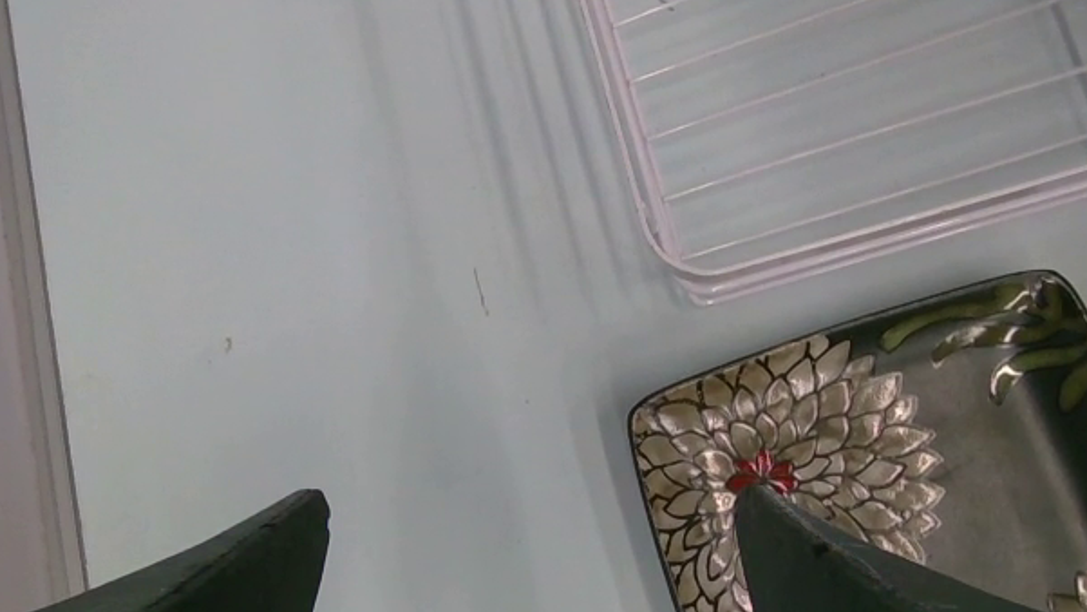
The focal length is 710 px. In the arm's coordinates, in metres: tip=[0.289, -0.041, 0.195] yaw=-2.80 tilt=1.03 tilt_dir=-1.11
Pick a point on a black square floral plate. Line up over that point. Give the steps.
Black square floral plate: pixel (935, 424)
Spot straight below the gripper: (602, 504)
Offset right in the picture ≈ 0.142 m
Offset up in the picture ≈ 0.031 m
Picture right, in the arm's axes = (cos(yaw), sin(yaw)) = (cos(-2.80), sin(-2.80)) = (-0.942, -0.335)
Picture up, in the arm's axes = (-sin(yaw), cos(yaw)) = (0.335, -0.942)
Move = offset right × picture right + offset up × picture up = 0.142 × (-0.942, -0.335) + 0.031 × (0.335, -0.942) = (-0.123, -0.077) m
Target = tip + move = (0.289, -0.041) + (-0.123, -0.077) = (0.166, -0.118) m
Distance to move = √((-0.123)² + (-0.077)²) = 0.145 m
Already lined up (within 0.02 m)? 0.145 ≥ 0.02, so no
